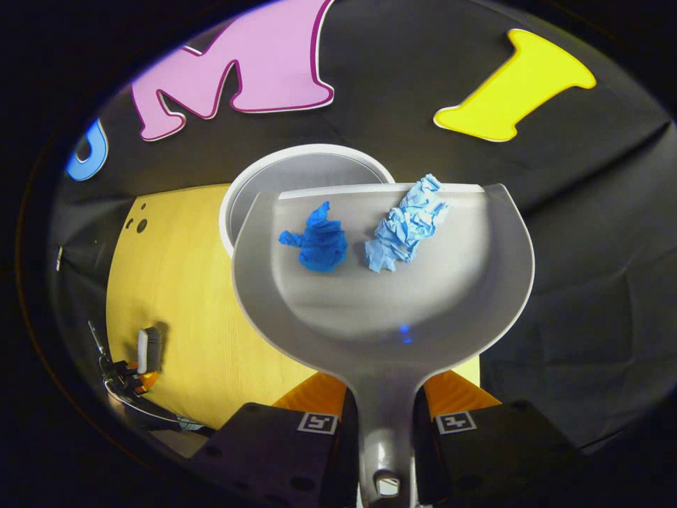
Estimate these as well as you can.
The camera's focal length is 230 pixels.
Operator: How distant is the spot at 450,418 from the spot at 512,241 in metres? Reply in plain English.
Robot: 0.131m or so.
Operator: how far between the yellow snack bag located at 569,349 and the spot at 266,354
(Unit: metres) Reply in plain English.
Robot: No yellow snack bag in view, so I can't say.
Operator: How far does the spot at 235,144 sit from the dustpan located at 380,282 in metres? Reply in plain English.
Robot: Approximately 0.325m.
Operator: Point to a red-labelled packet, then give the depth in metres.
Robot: I can't find the red-labelled packet in this picture.
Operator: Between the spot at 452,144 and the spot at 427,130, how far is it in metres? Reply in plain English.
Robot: Close to 0.055m.
